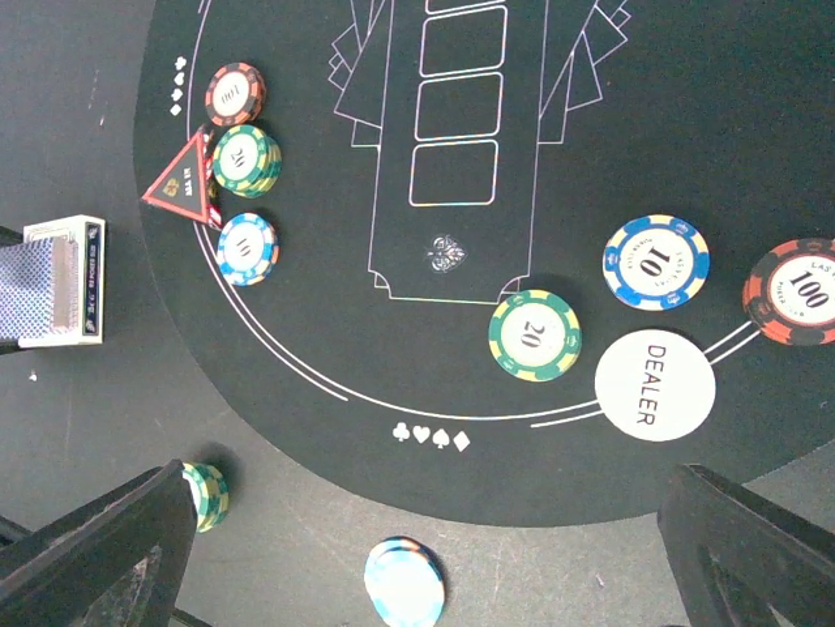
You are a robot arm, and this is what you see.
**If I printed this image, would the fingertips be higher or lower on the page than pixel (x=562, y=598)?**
In the image, the fingertips appear higher than pixel (x=562, y=598).

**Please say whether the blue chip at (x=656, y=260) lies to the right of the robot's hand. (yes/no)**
Yes.

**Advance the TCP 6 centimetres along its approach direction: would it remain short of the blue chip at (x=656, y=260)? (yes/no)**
Yes.

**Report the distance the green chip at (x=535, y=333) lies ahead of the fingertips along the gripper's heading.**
Still 12.8 centimetres.

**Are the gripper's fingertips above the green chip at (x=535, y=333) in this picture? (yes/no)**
No.

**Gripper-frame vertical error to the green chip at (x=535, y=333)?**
Go 3.4 centimetres down.

